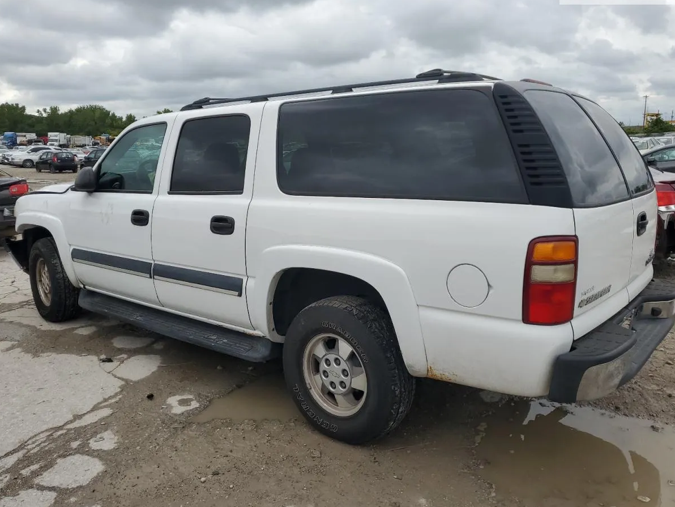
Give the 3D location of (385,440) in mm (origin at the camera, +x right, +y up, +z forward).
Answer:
(263, -1031, 3097)

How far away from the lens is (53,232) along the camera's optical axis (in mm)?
4730

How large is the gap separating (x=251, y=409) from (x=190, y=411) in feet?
1.22

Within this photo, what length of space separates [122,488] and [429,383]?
2009 millimetres

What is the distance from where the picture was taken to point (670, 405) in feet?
11.4

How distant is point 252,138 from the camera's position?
3.36 m

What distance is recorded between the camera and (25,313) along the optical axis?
5529 millimetres

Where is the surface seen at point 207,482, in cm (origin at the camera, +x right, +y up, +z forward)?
(-64, -112, 275)

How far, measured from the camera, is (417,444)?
3082 mm

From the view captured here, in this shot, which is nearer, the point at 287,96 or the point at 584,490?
the point at 584,490

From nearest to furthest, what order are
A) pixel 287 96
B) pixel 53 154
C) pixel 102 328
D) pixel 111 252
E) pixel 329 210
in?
pixel 329 210
pixel 287 96
pixel 111 252
pixel 102 328
pixel 53 154

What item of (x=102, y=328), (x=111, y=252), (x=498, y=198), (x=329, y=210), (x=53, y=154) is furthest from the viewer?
(x=53, y=154)

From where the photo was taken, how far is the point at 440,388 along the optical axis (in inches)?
147

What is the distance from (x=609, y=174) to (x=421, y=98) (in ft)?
3.31

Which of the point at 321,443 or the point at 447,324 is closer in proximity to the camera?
the point at 447,324

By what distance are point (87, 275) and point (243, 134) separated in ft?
6.71

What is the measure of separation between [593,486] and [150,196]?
3.17 m

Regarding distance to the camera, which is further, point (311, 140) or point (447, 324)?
point (311, 140)

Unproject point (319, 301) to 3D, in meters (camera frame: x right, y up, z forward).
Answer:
(-0.10, -0.26, 3.06)

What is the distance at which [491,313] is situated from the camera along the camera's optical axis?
2.42 meters

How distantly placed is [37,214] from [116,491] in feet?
10.2

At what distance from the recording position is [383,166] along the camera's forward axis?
2.81m

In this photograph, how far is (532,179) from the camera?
2372 millimetres
